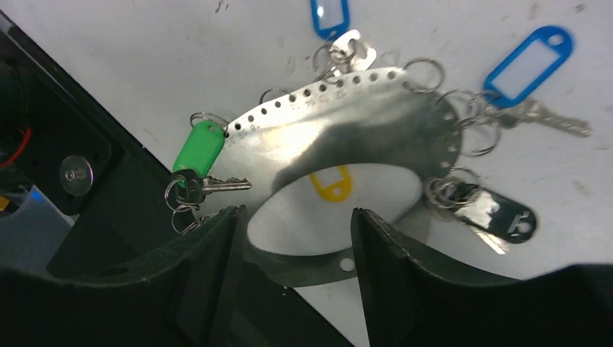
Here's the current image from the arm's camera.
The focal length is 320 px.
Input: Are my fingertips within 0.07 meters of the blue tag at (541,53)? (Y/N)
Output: N
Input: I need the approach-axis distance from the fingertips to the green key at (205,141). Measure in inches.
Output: 2.4 inches
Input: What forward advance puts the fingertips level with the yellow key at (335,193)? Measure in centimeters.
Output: 3.3 centimeters
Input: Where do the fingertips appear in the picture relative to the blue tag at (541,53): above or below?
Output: below
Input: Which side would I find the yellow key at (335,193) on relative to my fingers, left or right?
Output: right
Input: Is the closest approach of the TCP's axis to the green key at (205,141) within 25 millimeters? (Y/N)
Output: N
